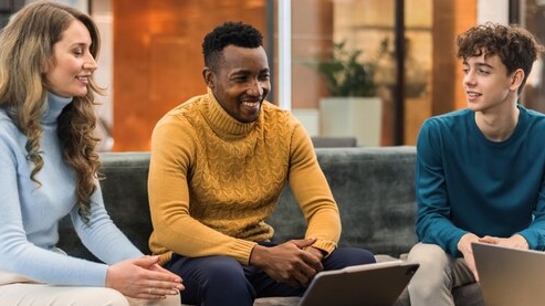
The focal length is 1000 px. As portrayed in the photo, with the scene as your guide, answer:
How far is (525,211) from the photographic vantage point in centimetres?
320

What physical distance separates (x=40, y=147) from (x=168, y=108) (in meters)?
6.50

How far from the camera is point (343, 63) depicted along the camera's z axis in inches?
370

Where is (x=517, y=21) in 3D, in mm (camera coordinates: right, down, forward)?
(2022, -1084, 8329)

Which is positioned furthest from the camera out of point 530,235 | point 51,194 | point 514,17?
point 514,17

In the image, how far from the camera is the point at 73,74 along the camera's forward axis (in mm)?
2570

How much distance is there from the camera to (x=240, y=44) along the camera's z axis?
119 inches

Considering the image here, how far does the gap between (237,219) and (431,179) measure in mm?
652

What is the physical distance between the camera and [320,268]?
9.35 ft

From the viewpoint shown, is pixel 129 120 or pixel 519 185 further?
pixel 129 120

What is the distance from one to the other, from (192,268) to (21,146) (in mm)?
604

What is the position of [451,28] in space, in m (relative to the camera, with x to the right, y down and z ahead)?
(1.69, -1.18, 9.53)

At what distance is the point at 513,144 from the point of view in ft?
10.5

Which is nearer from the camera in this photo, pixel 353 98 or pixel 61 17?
pixel 61 17

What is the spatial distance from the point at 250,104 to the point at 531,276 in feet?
3.86

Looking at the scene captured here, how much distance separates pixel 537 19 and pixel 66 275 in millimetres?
6252

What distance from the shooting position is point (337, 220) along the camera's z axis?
10.2 ft

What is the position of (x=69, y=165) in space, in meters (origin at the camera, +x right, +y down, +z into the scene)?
(-0.54, 0.03, 2.65)

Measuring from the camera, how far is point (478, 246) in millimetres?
2156

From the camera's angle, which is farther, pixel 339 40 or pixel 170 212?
pixel 339 40

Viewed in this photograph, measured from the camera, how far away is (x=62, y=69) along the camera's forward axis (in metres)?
2.56

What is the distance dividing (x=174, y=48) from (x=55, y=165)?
21.3ft

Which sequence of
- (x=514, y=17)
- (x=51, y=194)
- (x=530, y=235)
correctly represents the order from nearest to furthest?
1. (x=51, y=194)
2. (x=530, y=235)
3. (x=514, y=17)
